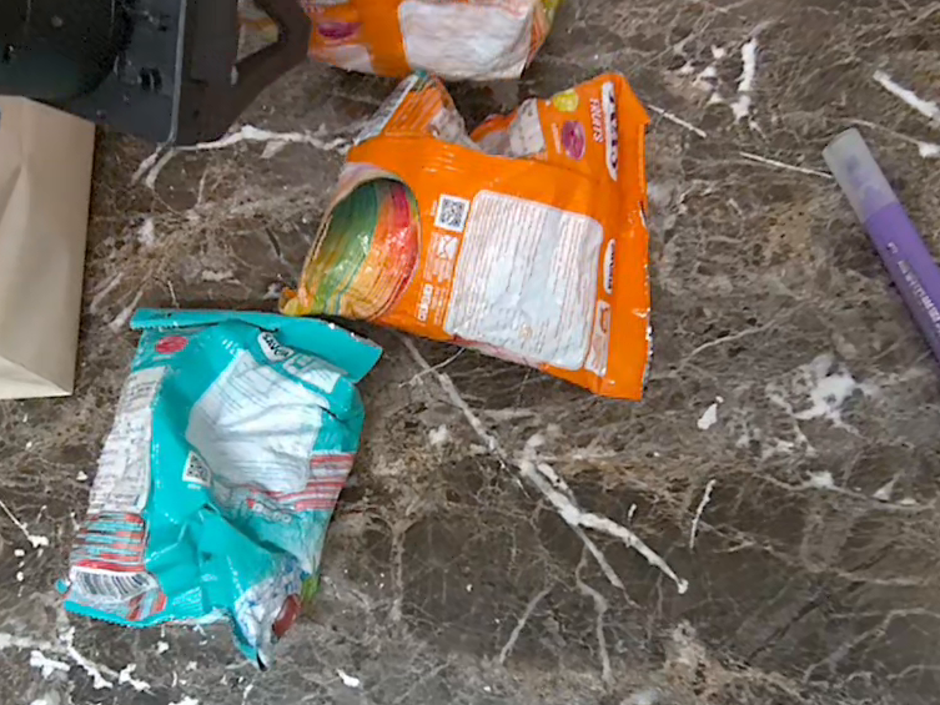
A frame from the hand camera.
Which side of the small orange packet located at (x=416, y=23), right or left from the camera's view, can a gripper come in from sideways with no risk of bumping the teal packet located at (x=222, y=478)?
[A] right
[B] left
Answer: [A]
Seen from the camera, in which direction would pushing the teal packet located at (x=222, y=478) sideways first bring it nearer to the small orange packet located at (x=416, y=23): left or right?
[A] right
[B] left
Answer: [A]
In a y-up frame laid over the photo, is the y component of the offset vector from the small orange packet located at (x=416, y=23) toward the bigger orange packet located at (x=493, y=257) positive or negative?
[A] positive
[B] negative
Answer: [B]
